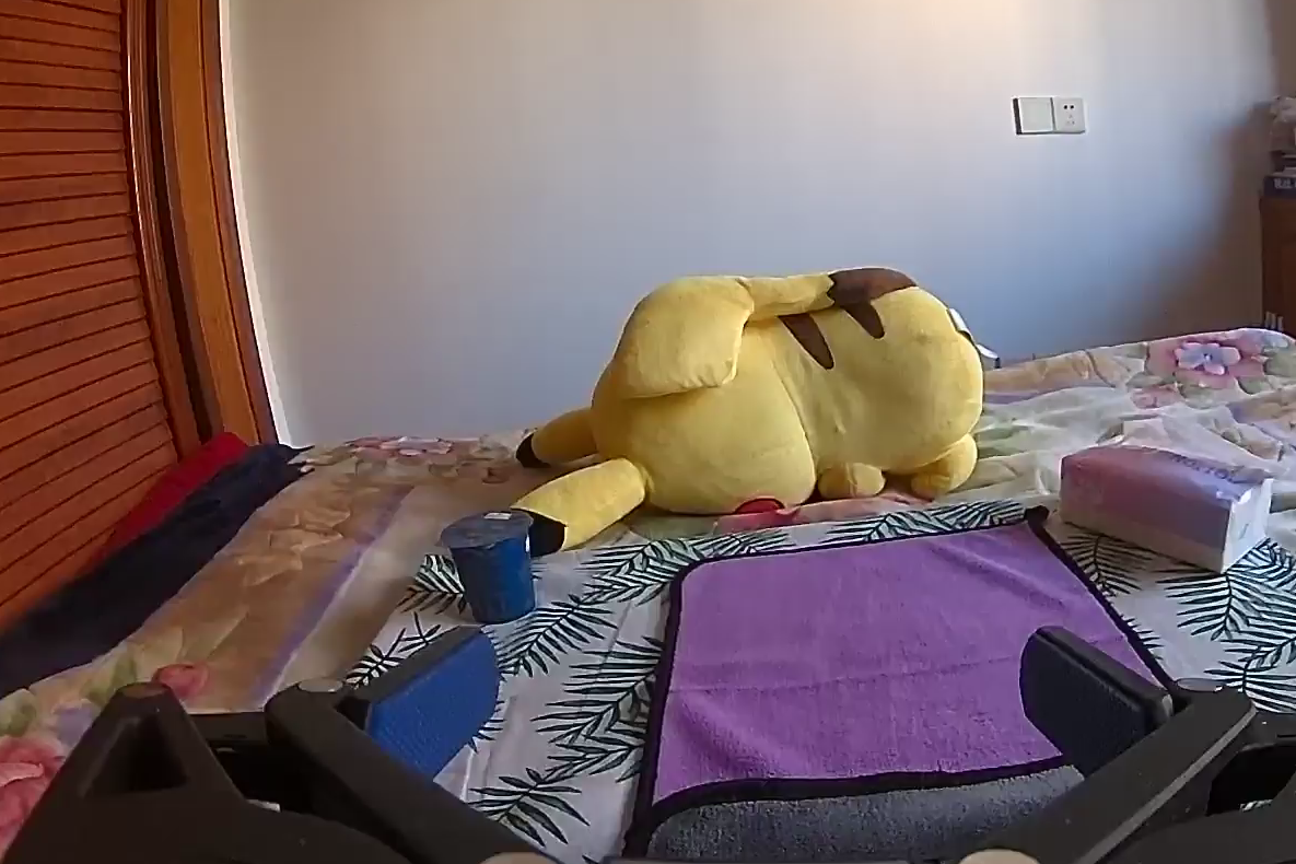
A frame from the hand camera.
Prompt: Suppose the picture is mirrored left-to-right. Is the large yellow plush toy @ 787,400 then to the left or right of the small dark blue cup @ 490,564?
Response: left

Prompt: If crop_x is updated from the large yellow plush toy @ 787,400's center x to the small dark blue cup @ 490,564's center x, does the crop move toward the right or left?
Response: left

